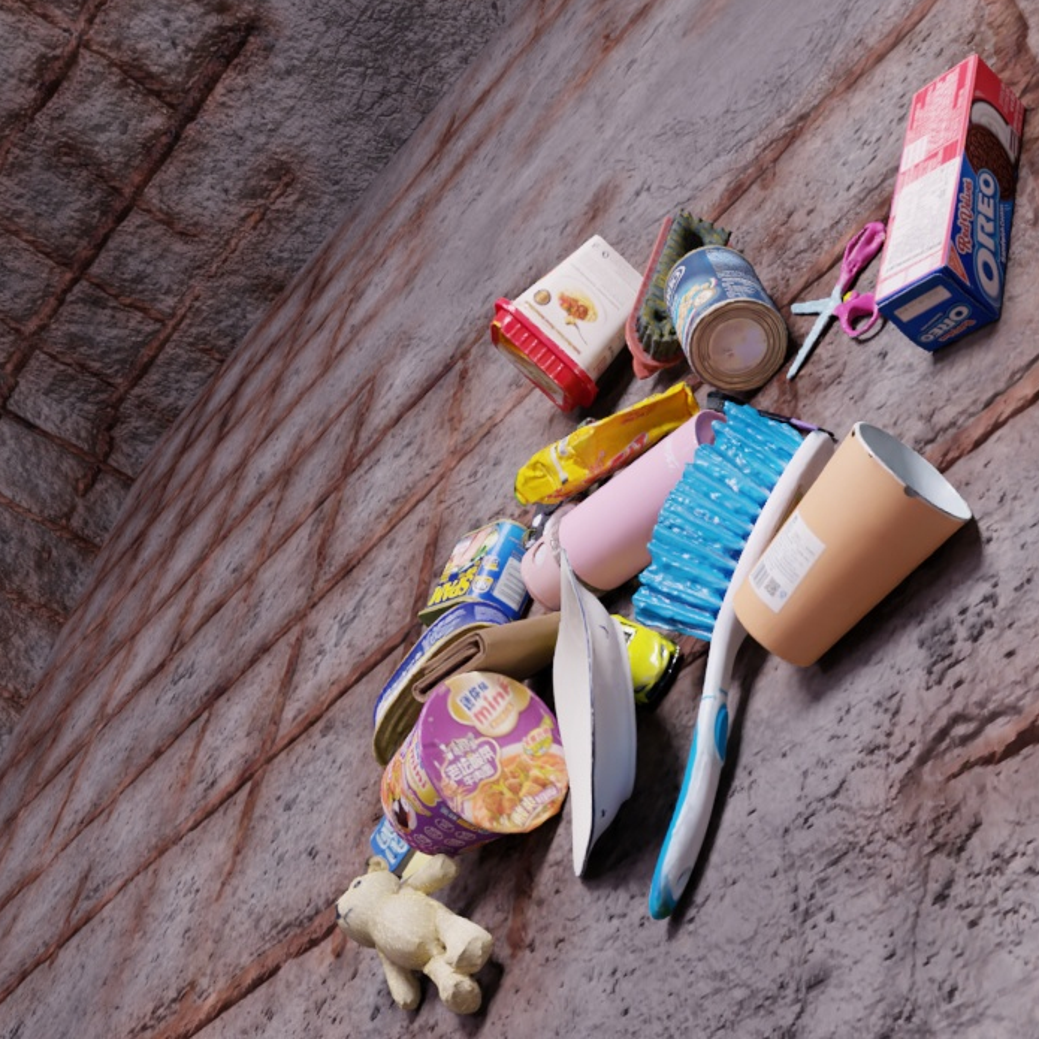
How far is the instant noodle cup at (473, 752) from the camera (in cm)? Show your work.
Opposite edges: (381, 776), (568, 774)
Actual size ≈ 12.6 cm
Size in pixels = √((568 − 381)² + (776 − 774)²) = 187 px
Focal length ≈ 1370 px
Depth = focal length × actual size / size in pixels = 1370 × 12.6 / 187 = 92.3 cm
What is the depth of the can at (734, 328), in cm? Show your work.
Opposite edges: (684, 256), (763, 385)
Actual size ≈ 11.4 cm
Size in pixels = √((763 − 684)² + (385 − 256)²) = 151 px
Depth = focal length × actual size / size in pixels = 1370 × 11.4 / 151 = 103.4 cm
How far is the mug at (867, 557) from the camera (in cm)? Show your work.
Opposite edges: (749, 635), (925, 459)
Actual size ≈ 13.5 cm
Size in pixels = √((925 − 749)² + (635 − 459)²) = 249 px
Depth = focal length × actual size / size in pixels = 1370 × 13.5 / 249 = 74.3 cm
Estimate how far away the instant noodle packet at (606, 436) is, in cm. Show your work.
Opposite edges: (515, 498), (693, 392)
Actual size ≈ 15.8 cm
Size in pixels = √((693 − 515)² + (498 − 392)²) = 207 px
Depth = focal length × actual size / size in pixels = 1370 × 15.8 / 207 = 104.6 cm
